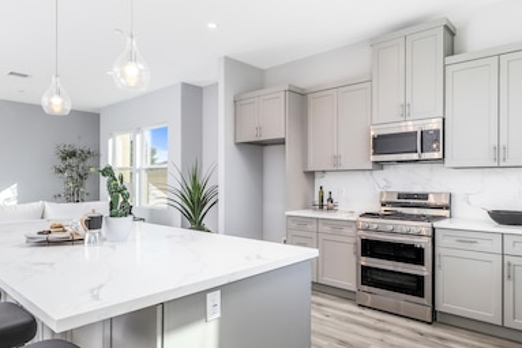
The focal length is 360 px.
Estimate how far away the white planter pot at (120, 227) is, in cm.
214.3
